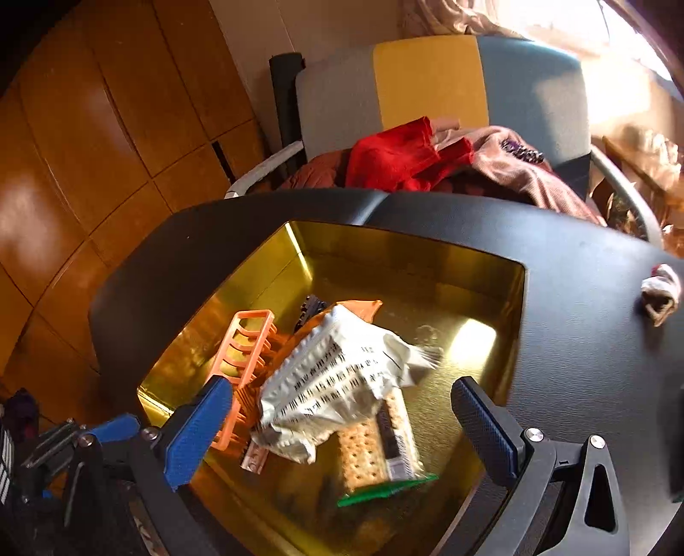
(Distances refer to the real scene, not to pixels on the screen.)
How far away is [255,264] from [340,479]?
0.237m

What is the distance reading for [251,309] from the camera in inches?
11.82

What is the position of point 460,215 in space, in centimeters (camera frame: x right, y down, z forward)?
(17.0, -11.9, 33.3)

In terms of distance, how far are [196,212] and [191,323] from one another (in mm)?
627

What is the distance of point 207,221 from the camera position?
60.3cm

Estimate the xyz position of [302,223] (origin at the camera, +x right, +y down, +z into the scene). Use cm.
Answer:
(-4.6, -9.3, 30.7)

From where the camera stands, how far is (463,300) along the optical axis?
0.767 ft

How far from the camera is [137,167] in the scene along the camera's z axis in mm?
768

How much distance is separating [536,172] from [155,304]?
78.1 centimetres

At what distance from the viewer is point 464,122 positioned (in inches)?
24.98

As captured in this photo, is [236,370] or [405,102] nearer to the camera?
[236,370]

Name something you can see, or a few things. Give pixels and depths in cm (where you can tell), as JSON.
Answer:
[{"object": "tin", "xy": [509, 325]}, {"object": "white wrapper", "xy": [342, 377], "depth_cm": 12.4}, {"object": "cracker pack", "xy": [372, 453], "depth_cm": 14.2}]

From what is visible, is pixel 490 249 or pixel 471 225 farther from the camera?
pixel 471 225

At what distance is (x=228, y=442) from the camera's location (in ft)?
0.589

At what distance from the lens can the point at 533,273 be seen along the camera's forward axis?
0.236 meters

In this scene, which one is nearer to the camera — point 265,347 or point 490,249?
point 265,347

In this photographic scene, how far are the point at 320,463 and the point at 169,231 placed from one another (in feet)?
2.638

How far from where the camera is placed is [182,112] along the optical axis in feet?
2.808
